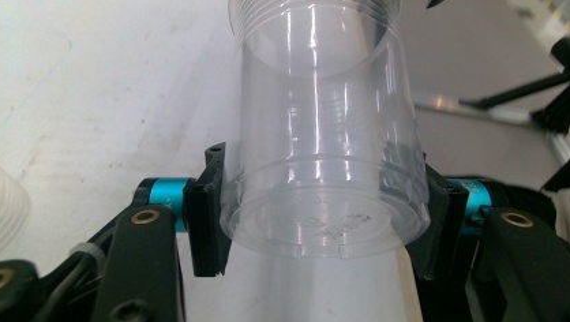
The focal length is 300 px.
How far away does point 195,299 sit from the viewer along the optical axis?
16.9cm

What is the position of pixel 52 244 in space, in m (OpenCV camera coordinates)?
(-0.142, 0.051, 0.179)

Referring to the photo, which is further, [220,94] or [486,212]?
[220,94]

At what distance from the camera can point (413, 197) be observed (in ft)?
0.243

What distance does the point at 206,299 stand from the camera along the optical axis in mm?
169

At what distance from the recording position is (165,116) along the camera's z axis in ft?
0.833

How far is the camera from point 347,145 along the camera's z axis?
0.232 feet

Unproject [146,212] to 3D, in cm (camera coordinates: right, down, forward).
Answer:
(-3.3, 1.2, 7.1)

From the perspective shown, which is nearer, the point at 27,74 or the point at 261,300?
the point at 261,300

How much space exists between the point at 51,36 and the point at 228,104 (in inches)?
8.29

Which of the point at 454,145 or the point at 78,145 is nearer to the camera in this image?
the point at 78,145

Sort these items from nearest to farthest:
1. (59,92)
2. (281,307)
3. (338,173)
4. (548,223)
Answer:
1. (338,173)
2. (281,307)
3. (59,92)
4. (548,223)

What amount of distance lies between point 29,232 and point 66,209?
2.2cm

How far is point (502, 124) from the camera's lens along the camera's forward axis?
109.7 centimetres

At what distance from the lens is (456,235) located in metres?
0.078

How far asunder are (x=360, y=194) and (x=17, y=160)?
255mm

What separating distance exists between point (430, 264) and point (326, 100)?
0.175ft

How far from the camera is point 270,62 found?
3.29 inches

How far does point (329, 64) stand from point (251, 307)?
14.6 cm

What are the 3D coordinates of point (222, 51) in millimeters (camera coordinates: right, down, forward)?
(-68, -120, 323)

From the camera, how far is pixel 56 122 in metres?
0.238

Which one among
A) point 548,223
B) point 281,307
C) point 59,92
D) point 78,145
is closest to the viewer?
point 281,307

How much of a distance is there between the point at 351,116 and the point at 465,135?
1.158 m
